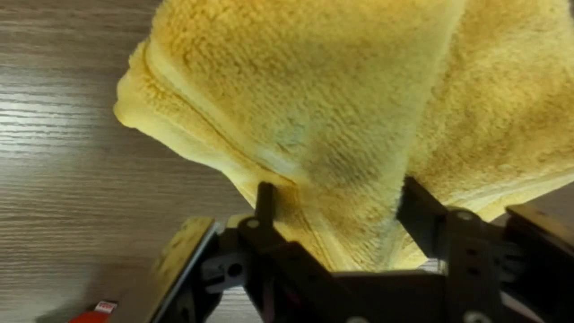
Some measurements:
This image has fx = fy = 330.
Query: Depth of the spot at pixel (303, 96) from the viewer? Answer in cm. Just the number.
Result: 13.1
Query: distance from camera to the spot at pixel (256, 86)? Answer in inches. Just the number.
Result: 5.1
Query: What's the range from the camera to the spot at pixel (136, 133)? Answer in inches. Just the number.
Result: 5.9
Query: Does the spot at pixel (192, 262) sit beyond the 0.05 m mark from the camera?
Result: Yes
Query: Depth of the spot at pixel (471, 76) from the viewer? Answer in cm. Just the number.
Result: 13.7
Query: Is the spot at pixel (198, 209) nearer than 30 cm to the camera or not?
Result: Yes
